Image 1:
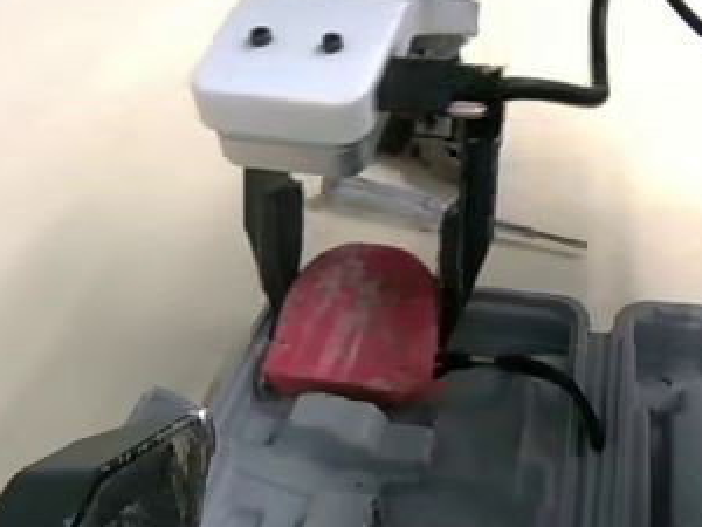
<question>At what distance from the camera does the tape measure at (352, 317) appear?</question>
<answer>32.0 centimeters.</answer>
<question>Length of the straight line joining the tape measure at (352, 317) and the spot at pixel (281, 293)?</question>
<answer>3.3 centimeters.</answer>
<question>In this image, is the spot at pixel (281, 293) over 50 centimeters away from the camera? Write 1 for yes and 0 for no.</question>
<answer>0</answer>
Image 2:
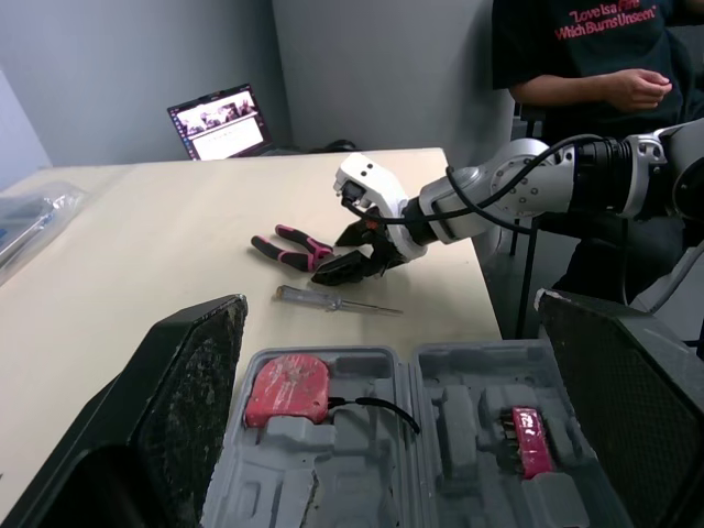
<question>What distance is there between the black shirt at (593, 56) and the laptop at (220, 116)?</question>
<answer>84.6 centimeters.</answer>
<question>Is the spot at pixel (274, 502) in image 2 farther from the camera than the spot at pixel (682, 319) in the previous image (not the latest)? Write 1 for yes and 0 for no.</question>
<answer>0</answer>
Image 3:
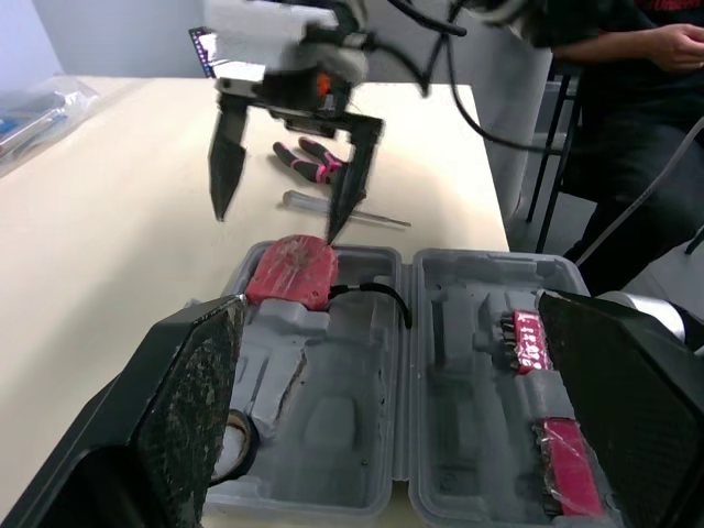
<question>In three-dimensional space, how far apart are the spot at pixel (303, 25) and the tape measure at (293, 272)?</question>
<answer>17.2 centimeters.</answer>
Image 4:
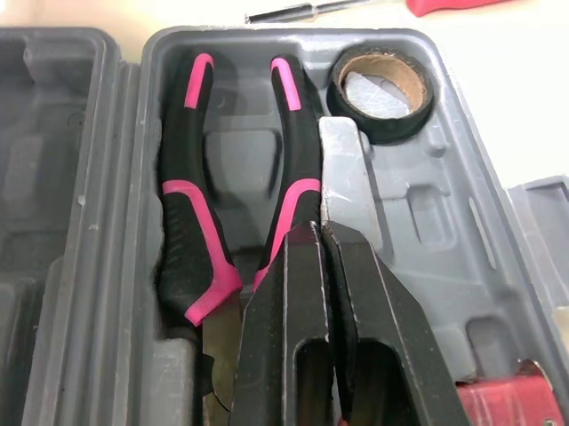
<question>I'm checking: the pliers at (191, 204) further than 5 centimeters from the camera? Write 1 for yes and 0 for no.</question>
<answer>1</answer>
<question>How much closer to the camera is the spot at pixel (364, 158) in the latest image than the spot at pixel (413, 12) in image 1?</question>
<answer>14.4 centimeters.</answer>
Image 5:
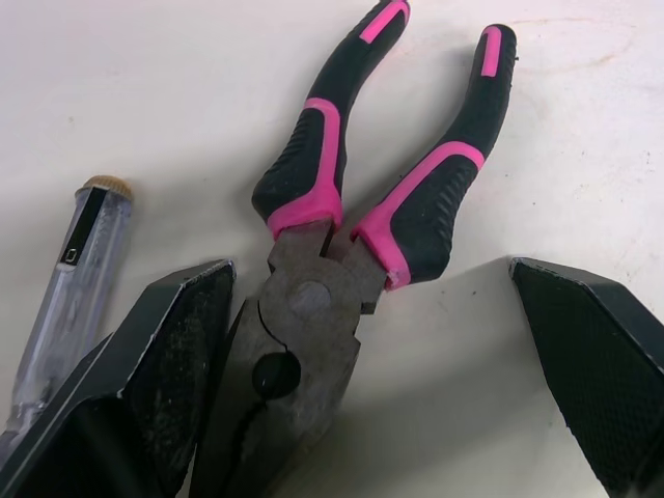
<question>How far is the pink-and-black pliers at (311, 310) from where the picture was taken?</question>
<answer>7.9 centimeters.</answer>
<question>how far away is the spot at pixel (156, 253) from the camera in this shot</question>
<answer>10.5 centimeters.</answer>
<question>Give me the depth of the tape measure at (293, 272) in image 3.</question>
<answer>31.1 centimeters.</answer>
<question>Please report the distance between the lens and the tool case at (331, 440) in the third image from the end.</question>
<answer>21.8 centimeters.</answer>
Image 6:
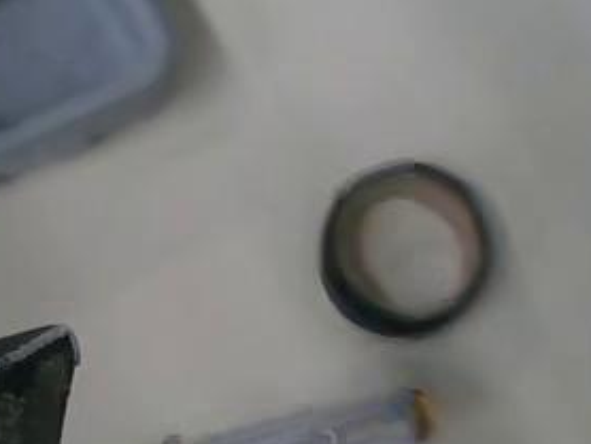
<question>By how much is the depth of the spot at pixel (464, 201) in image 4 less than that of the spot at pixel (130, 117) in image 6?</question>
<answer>10.2 centimeters.</answer>
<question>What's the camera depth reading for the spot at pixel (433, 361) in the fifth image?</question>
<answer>9.5 centimeters.</answer>
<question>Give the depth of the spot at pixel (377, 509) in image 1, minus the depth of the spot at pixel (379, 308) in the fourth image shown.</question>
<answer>20.7 centimeters.</answer>
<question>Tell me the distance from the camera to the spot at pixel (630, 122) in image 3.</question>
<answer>95.3 centimeters.</answer>
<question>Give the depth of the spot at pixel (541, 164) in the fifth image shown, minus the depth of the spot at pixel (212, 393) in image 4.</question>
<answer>2.7 centimeters.</answer>
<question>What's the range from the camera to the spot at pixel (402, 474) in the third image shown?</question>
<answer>19.4 centimeters.</answer>
